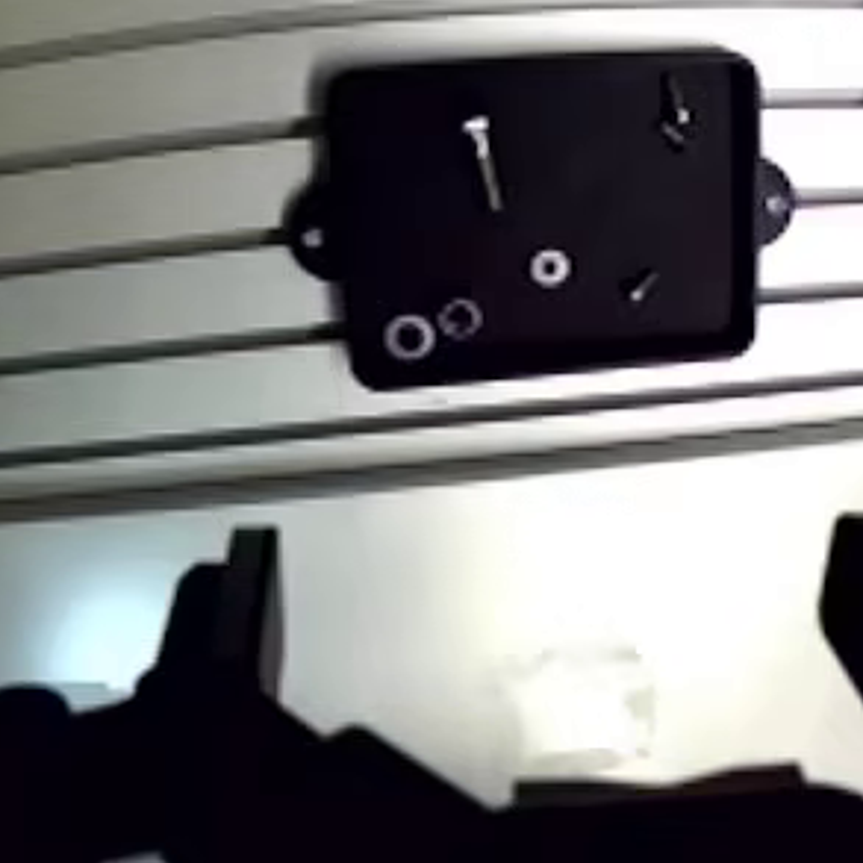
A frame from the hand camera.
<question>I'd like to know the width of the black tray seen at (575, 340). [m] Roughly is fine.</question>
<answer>0.15 meters</answer>
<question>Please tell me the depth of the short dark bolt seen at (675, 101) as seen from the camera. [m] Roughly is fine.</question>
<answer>0.49 meters</answer>
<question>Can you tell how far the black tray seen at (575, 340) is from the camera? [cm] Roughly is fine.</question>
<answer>54 centimeters</answer>
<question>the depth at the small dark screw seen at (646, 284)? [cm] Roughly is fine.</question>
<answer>53 centimeters</answer>
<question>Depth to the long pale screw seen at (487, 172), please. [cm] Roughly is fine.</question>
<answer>50 centimeters</answer>
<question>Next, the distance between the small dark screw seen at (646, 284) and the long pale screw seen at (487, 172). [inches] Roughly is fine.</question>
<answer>4 inches</answer>
